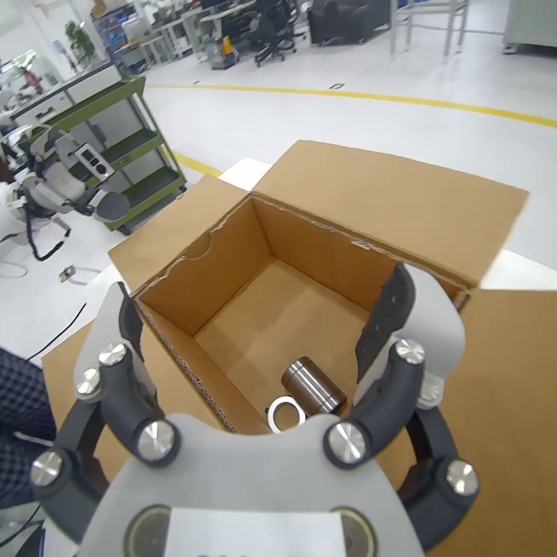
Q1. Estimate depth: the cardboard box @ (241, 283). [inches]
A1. Approximately 18.4 inches

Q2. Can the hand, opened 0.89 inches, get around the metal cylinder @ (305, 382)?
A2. No

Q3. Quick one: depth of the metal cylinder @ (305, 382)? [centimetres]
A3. Approximately 30.6 centimetres

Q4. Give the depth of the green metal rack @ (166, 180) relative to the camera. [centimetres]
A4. Approximately 187.3 centimetres

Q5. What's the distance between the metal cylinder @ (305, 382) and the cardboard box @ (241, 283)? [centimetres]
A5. Approximately 21.7 centimetres

